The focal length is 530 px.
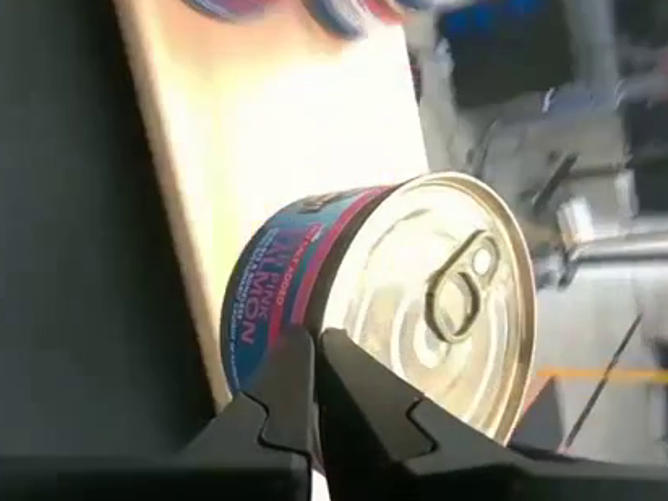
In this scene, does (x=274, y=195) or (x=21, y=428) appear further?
(x=274, y=195)

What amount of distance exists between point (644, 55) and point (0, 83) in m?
2.463

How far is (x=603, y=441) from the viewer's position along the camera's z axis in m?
3.651

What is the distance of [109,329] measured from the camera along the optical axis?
223 millimetres

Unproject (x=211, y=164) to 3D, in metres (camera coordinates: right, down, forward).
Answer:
(-0.052, -0.037, 0.220)

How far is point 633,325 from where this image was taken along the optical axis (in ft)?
14.097

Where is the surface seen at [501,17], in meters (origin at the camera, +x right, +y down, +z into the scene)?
(0.645, -0.911, 2.143)

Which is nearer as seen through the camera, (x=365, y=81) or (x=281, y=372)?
(x=281, y=372)

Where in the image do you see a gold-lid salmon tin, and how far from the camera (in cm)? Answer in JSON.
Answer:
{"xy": [394, 308], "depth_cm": 13.1}

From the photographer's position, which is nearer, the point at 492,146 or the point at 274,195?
the point at 274,195

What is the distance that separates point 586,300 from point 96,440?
360.7 centimetres

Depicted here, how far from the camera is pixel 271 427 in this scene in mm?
65

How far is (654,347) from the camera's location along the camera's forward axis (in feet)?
15.146

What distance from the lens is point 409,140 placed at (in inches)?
13.43

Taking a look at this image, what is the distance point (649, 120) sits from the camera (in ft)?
9.145

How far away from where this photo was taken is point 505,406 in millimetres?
161

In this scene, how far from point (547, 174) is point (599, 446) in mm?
1830

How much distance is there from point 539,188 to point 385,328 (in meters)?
3.083
